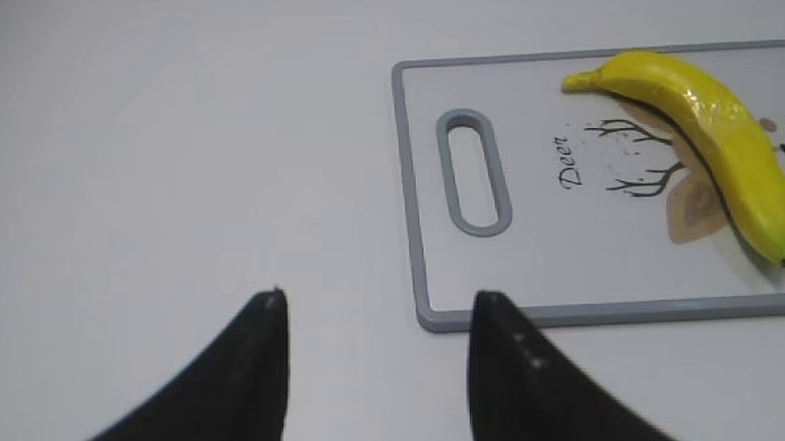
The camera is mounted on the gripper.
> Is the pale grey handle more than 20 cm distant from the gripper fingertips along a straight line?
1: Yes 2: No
1
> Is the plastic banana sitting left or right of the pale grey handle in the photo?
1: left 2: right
2
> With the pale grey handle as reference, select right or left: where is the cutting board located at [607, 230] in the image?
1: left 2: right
2
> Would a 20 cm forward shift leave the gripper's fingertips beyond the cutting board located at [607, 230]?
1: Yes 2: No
2
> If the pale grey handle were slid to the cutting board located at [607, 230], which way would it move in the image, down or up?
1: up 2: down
2
